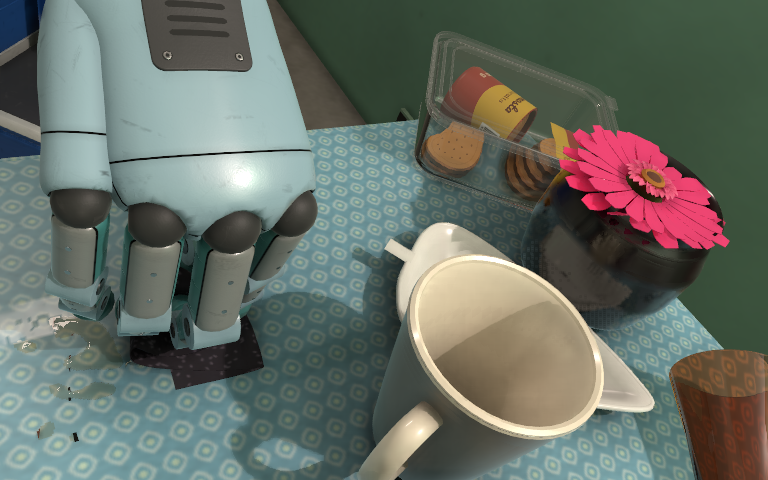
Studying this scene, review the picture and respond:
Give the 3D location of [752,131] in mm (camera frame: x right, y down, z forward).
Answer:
(490, -144, 815)

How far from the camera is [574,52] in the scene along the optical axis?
3.342ft

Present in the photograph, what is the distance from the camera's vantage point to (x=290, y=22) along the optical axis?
1.775m

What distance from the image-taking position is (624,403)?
34.2 centimetres

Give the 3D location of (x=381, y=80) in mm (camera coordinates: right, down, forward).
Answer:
(-6, -384, 1475)

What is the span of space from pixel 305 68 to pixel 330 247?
1.357 metres

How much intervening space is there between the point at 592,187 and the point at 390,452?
0.653 feet

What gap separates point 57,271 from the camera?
0.705ft

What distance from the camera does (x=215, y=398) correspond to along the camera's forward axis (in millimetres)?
289

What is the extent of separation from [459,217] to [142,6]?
0.279m

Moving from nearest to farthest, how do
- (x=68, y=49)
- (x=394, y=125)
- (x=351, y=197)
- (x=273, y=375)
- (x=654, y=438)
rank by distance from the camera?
(x=68, y=49), (x=273, y=375), (x=654, y=438), (x=351, y=197), (x=394, y=125)

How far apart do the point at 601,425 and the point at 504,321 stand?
4.55 inches

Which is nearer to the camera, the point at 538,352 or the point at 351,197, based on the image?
the point at 538,352

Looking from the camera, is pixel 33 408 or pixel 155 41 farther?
pixel 33 408

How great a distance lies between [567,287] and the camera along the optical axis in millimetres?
369

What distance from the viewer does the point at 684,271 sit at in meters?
0.347

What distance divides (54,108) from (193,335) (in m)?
0.098

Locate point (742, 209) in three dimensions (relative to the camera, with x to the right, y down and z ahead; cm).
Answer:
(49.4, -4.2, 84.4)

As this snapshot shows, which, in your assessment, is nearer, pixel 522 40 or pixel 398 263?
pixel 398 263

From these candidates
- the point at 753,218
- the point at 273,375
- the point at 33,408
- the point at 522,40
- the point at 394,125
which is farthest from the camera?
the point at 522,40

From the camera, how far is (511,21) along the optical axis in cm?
111.6

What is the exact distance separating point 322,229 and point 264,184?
6.88 inches

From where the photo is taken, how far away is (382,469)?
0.734ft
